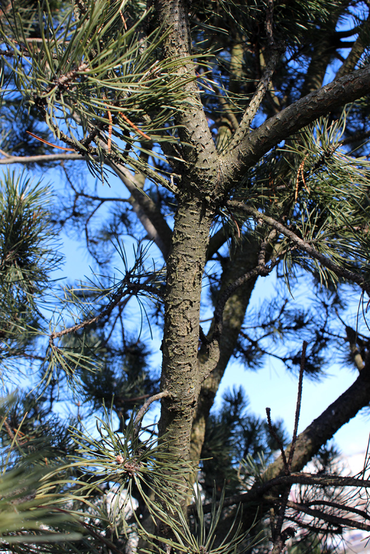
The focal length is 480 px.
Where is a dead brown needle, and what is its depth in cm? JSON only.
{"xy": [49, 143], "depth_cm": 52.2}
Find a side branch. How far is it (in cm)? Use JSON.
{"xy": [107, 310], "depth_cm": 72.5}
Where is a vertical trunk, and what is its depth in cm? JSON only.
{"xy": [183, 319], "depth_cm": 58.9}
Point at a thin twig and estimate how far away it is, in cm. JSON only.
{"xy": [298, 407], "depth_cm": 67.3}
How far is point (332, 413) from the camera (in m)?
0.942
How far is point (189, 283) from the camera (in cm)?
59.0
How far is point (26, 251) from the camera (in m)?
0.934
